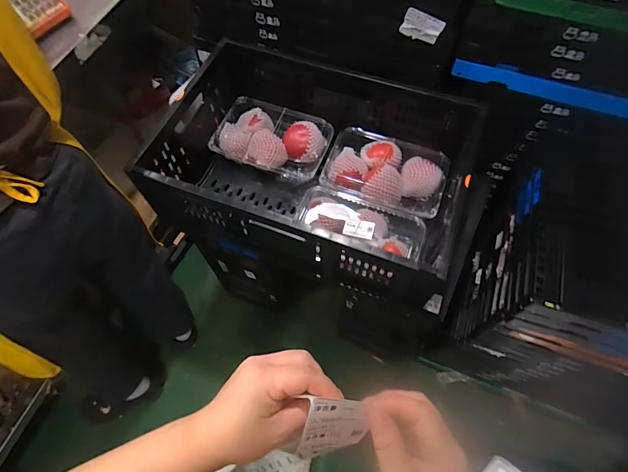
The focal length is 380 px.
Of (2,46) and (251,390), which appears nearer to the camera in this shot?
(251,390)

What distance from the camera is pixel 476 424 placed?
1.222m

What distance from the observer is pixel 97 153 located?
1149 millimetres

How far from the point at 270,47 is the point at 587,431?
1.417m

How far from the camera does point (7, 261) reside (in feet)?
1.961

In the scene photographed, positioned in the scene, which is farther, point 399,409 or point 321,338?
point 321,338

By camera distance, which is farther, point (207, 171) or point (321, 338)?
point (321, 338)

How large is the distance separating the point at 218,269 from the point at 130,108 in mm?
586

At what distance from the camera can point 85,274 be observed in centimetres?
78.3

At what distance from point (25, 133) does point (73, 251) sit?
229mm

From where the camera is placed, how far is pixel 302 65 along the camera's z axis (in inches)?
34.10

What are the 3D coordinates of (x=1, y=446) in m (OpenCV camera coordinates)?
(-0.867, 0.585, 1.045)

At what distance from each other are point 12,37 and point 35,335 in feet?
1.817

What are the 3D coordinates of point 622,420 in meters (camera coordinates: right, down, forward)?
(0.900, 0.536, 1.098)

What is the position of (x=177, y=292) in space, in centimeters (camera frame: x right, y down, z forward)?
(-46.8, 19.5, 129.4)

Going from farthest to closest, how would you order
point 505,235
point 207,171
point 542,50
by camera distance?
point 207,171 > point 505,235 > point 542,50

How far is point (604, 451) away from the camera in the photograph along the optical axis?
1118mm

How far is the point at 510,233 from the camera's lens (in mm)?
824

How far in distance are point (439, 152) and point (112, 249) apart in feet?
2.471

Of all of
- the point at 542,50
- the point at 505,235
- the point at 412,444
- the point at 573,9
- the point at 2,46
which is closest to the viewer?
the point at 412,444

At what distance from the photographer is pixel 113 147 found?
120.2 centimetres

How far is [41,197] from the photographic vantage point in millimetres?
597

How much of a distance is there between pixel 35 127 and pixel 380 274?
0.604 m
